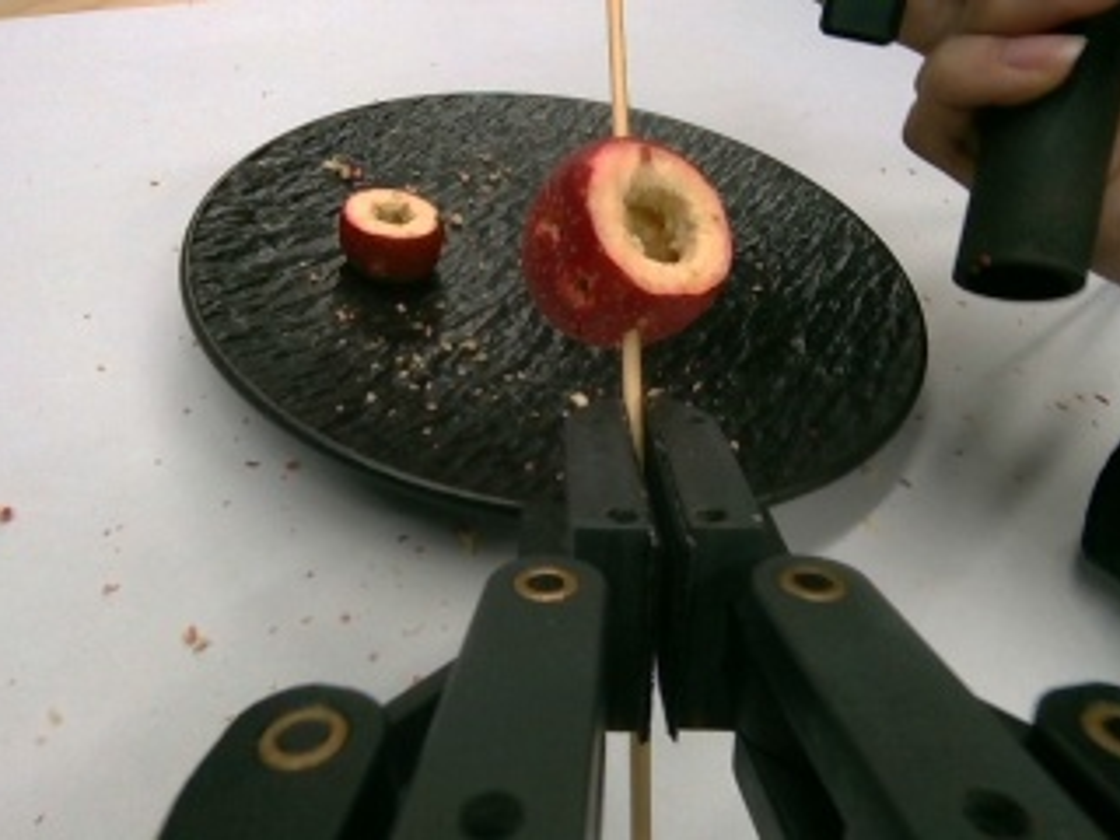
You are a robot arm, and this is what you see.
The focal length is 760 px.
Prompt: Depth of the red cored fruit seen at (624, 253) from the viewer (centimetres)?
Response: It's about 8.7 cm away.

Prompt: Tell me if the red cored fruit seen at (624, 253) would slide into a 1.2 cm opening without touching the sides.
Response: No.

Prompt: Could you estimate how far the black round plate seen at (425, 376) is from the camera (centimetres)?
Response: Around 18.9 cm.

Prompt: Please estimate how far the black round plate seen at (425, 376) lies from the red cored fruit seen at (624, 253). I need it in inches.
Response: ~4.3 in

